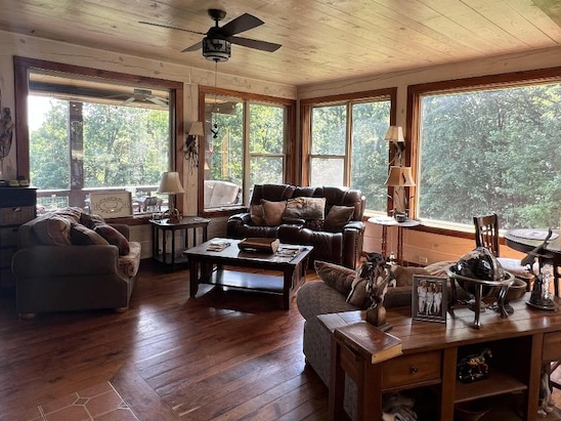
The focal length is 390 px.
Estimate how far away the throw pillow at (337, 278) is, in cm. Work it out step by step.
Endpoints: (313, 262), (355, 276)
True size ≈ 26.8 cm
Size in the image = √((355 - 313)² + (276 - 262)²) = 44 px
Distance from the camera = focal length × true size / size in the image = 390 × 26.8 / 44 = 237.5 cm
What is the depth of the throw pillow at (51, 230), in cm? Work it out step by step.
Endpoints: (32, 228), (70, 228)
True size ≈ 32.1 cm
Size in the image = 70 - 32 = 38 px
Distance from the camera = focal length × true size / size in the image = 390 × 32.1 / 38 = 329.4 cm
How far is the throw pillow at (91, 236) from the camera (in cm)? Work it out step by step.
Endpoints: (71, 241), (108, 243)
True size ≈ 32.5 cm
Size in the image = √((108 - 71)² + (243 - 241)²) = 37 px
Distance from the camera = focal length × true size / size in the image = 390 × 32.5 / 37 = 342.6 cm
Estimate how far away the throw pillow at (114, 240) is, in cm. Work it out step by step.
Endpoints: (99, 224), (129, 253)
True size ≈ 38.8 cm
Size in the image = √((129 - 99)² + (253 - 224)²) = 42 px
Distance from the camera = focal length × true size / size in the image = 390 × 38.8 / 42 = 360.3 cm
